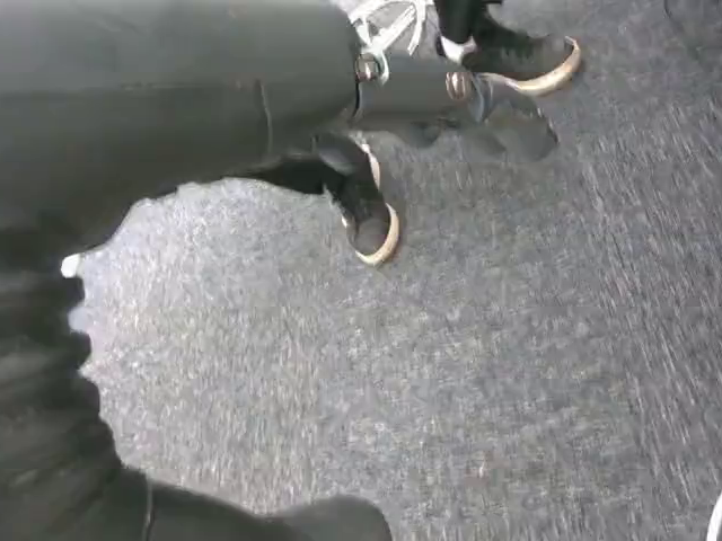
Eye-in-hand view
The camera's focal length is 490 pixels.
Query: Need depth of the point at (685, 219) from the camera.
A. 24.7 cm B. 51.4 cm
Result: B. 51.4 cm
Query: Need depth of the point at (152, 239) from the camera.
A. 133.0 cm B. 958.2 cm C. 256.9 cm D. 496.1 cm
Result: A. 133.0 cm
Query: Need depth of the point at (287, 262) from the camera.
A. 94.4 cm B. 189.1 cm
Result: A. 94.4 cm
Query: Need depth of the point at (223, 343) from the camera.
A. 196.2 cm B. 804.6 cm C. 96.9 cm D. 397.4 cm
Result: C. 96.9 cm
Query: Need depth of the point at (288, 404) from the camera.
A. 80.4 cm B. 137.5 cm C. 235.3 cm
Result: A. 80.4 cm
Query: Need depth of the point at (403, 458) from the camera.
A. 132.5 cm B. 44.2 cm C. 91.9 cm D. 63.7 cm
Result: D. 63.7 cm
